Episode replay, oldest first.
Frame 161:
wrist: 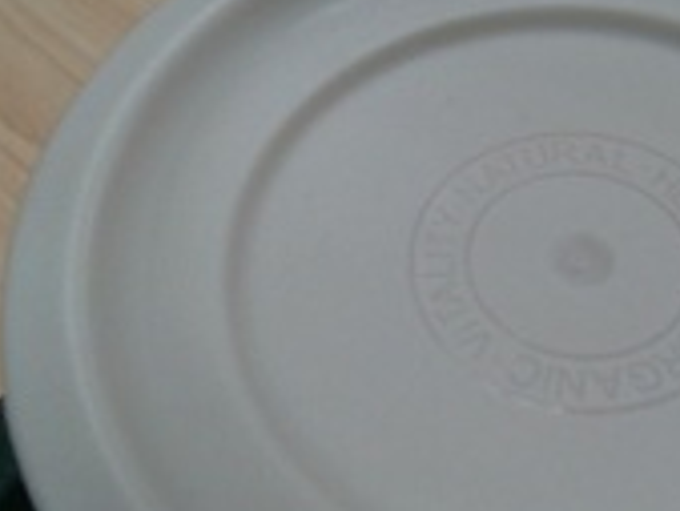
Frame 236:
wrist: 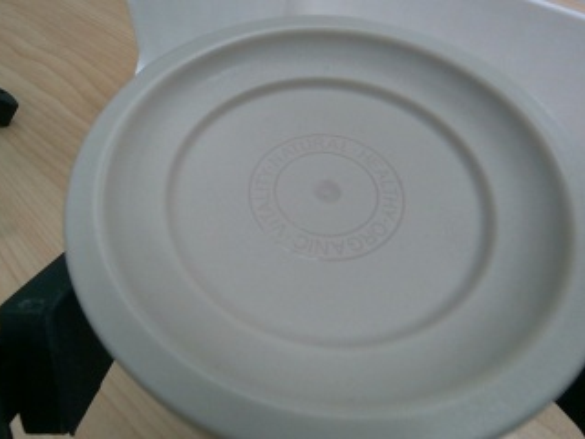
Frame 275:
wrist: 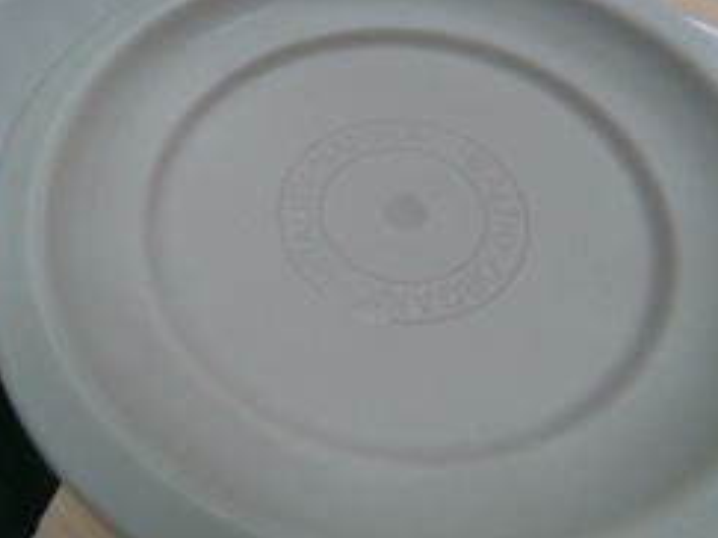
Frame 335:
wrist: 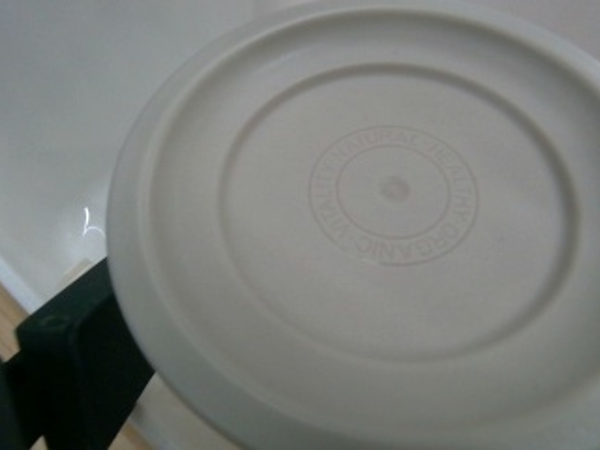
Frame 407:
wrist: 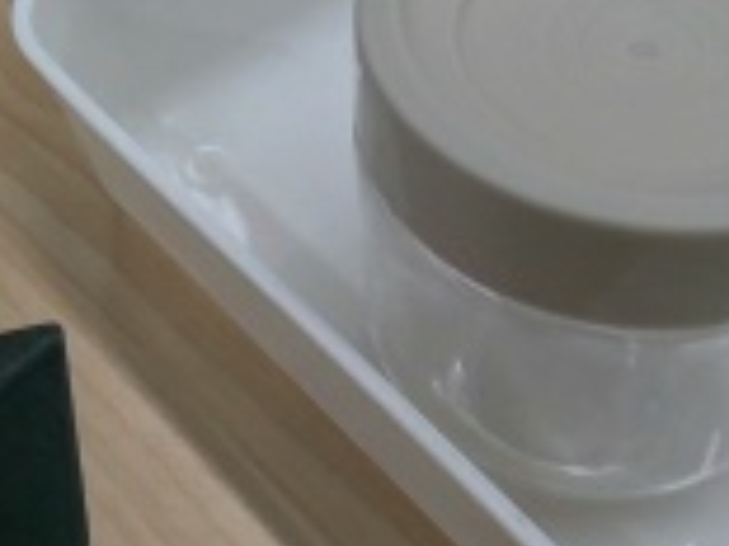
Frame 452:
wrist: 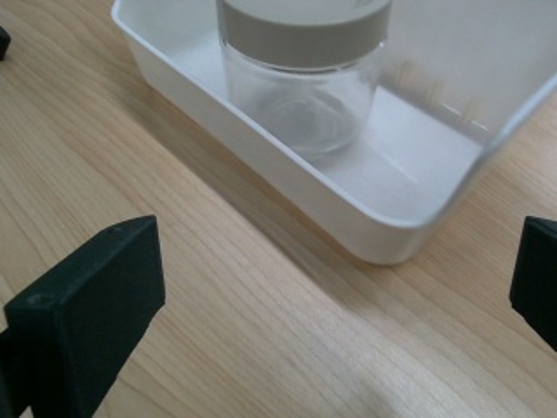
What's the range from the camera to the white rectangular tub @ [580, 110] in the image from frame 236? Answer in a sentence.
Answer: The camera is 198 mm from the white rectangular tub @ [580, 110] in the image from frame 236.
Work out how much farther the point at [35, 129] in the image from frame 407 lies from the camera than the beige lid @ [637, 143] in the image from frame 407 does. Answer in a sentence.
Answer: That's about 130 mm.
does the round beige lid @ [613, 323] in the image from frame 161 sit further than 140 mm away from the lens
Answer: No.
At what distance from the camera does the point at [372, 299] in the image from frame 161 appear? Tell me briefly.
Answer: Approximately 77 mm.
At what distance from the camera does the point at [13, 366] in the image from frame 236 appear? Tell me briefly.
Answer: Somewhere near 64 mm.
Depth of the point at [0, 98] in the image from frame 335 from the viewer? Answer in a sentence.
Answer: It's about 123 mm away.
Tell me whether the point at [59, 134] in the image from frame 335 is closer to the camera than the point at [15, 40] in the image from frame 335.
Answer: No.
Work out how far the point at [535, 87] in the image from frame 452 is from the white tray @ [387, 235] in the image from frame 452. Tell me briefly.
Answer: Around 129 mm.
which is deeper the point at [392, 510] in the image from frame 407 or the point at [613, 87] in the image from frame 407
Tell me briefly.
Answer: Probably the point at [392, 510] in the image from frame 407.
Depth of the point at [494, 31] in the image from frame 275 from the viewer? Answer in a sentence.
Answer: It's about 90 mm away.
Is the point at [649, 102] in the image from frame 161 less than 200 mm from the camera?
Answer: Yes.
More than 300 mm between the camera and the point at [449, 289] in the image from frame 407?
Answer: No.
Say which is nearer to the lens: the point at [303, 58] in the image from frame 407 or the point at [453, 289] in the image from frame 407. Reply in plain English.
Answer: The point at [453, 289] in the image from frame 407, by the look of it.
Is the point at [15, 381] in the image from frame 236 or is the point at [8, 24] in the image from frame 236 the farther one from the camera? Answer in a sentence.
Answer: The point at [8, 24] in the image from frame 236, it's more distant.
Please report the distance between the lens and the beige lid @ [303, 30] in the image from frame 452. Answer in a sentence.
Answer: Its depth is about 142 mm.
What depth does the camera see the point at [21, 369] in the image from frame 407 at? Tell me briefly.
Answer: About 83 mm.
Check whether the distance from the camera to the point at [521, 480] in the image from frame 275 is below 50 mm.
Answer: No.
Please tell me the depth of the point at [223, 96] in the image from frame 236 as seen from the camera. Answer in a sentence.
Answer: The point at [223, 96] in the image from frame 236 sits about 87 mm away.
